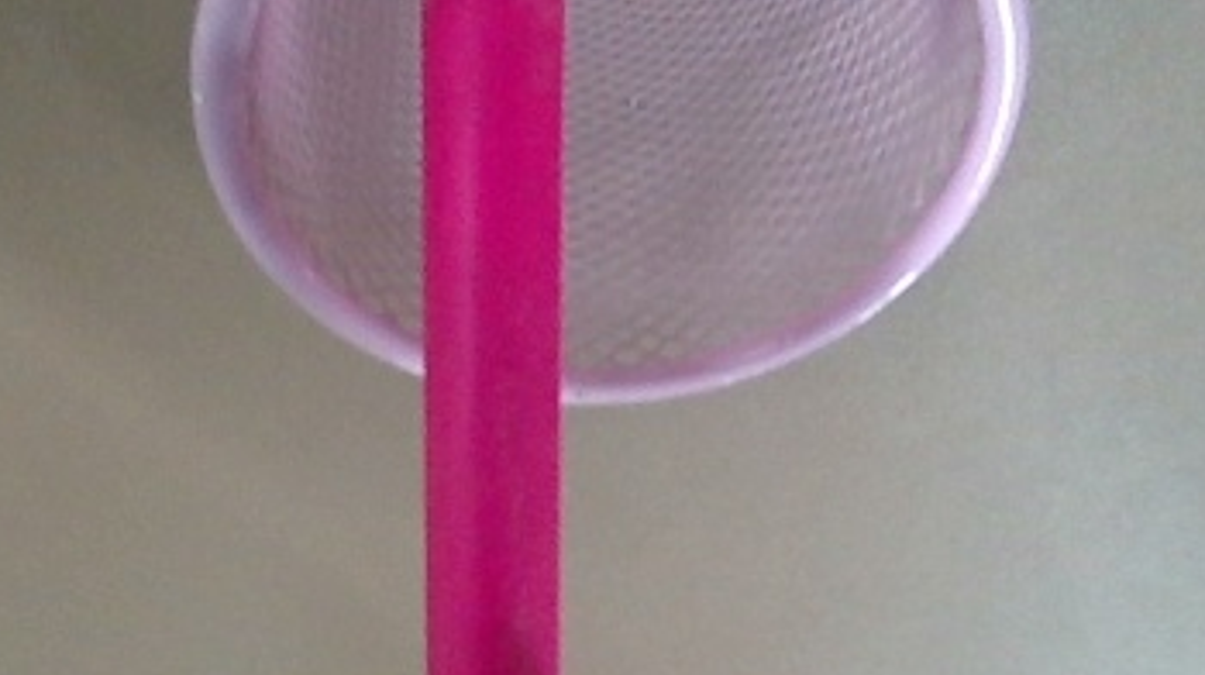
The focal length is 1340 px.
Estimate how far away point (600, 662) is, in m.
0.450
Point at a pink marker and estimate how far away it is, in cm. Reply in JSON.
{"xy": [490, 22], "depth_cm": 13.2}
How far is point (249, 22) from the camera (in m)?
0.133
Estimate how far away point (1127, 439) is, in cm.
36.5
